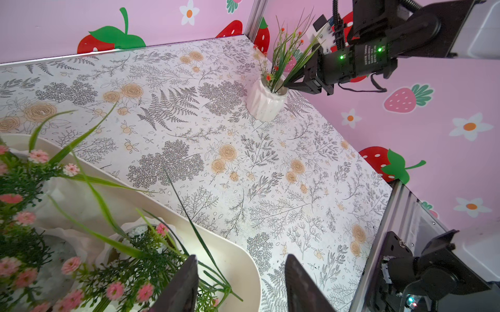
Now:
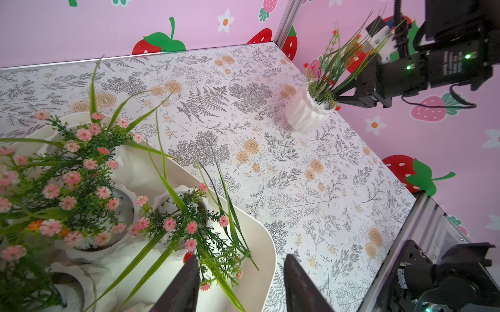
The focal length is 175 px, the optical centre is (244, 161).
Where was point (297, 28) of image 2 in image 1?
[268, 20]
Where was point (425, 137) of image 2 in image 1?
[398, 128]
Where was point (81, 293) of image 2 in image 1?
out of view
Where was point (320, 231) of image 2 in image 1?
[306, 236]
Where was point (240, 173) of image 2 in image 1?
[216, 184]
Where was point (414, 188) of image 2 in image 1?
[390, 178]
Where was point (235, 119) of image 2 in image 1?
[208, 124]
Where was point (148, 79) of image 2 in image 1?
[99, 84]
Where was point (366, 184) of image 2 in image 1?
[347, 180]
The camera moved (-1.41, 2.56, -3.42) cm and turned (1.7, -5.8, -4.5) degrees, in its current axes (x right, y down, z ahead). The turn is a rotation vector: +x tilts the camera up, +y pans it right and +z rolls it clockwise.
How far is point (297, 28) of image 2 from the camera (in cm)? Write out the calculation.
Same point in image 1: (268, 20)
Lens distortion: small, but non-square pixels can throw off triangulation
Depth ≈ 65.6 cm
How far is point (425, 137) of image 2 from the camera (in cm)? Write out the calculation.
Same point in image 1: (398, 128)
Lens distortion: small
Without the rotation = (398, 128) rotated by (-1.7, 5.8, 4.5) degrees = (434, 144)
Shift in x = 434 - 425 = 9 px, too small to triangulate
Depth ≈ 49.2 cm
